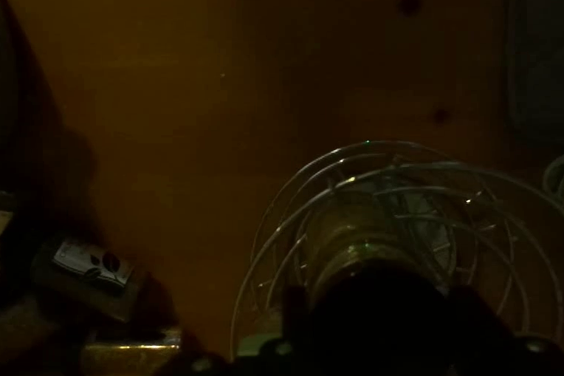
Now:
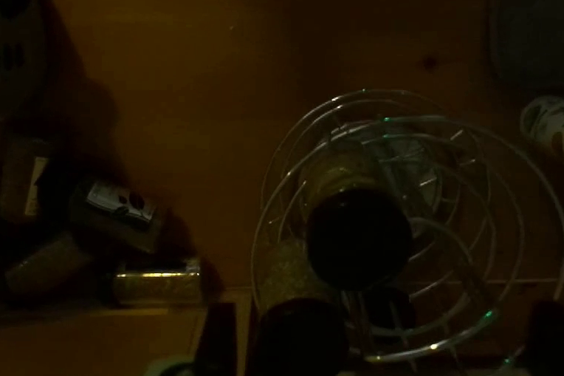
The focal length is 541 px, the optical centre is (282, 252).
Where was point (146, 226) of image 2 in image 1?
[120, 291]
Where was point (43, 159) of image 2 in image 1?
[6, 214]
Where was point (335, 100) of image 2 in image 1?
[336, 152]
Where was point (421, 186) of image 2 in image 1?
[434, 252]
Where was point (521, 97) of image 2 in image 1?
[543, 154]
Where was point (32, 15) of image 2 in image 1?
[2, 56]
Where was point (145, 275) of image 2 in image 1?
[117, 347]
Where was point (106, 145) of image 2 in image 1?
[81, 200]
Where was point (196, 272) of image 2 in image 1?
[176, 344]
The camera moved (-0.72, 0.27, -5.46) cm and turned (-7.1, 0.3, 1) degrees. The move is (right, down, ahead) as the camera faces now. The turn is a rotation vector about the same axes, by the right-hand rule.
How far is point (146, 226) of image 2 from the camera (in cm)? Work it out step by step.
Same point in image 1: (120, 291)
Lens distortion: small
Corrected for the turn = (120, 291) rotated by (7.1, -0.3, -1) degrees = (117, 227)
Shift in x = 117 - 146 = -29 px
Pixels from centre = 117 - 282 = -165 px
Depth = (focal length * move right - pixels from centre * move ahead) / shift = (541 * (-0.72) - (-165) * (-5.46)) / (-29) = (-389.52 - 900.9) / (-29) = -1290.42 / (-29) = 44.5 cm
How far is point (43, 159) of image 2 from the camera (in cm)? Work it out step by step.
Same point in image 1: (6, 214)
Lens distortion: small
Corrected for the turn = (6, 214) rotated by (7.1, -0.3, -1) degrees = (-3, 150)
Shift in x = -3 - 43 = -46 px
Pixels from centre = -3 - 282 = -285 px
Depth = (focal length * move right - pixels from centre * move ahead) / shift = (541 * (-0.72) - (-285) * (-5.46)) / (-46) = (-389.52 - 1556.1) / (-46) = -1945.62 / (-46) = 42.3 cm
